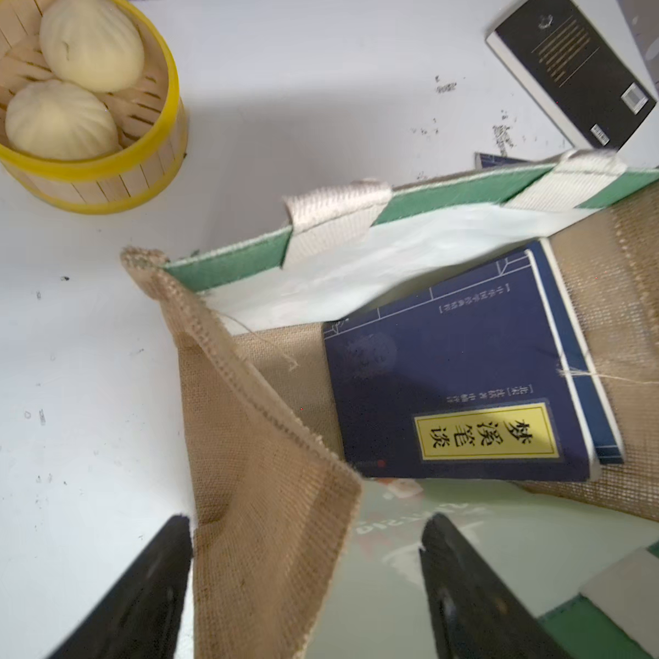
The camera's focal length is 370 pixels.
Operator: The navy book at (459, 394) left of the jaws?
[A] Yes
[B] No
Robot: B
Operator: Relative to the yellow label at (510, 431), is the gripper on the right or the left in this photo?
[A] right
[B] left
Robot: B
